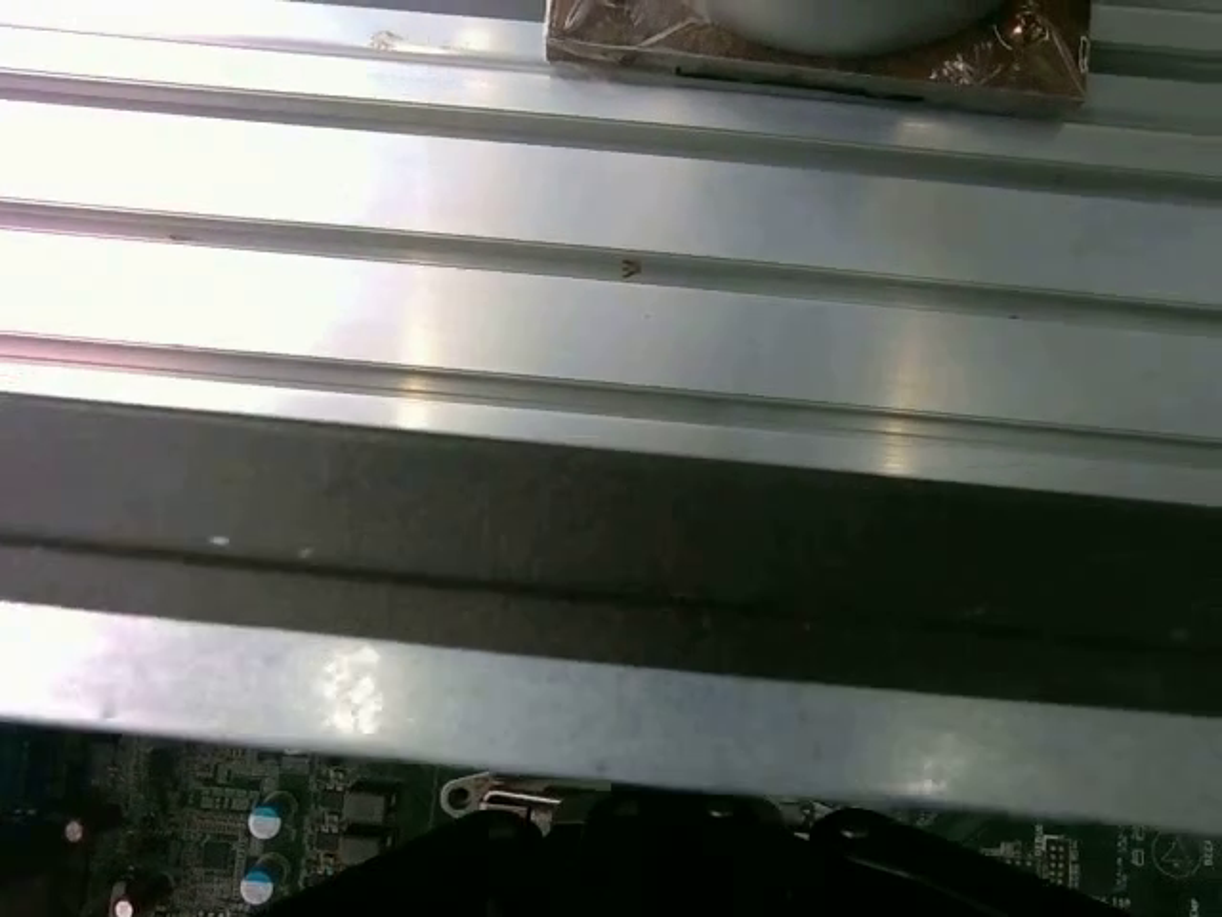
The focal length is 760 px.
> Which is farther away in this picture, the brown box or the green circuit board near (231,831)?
The brown box.
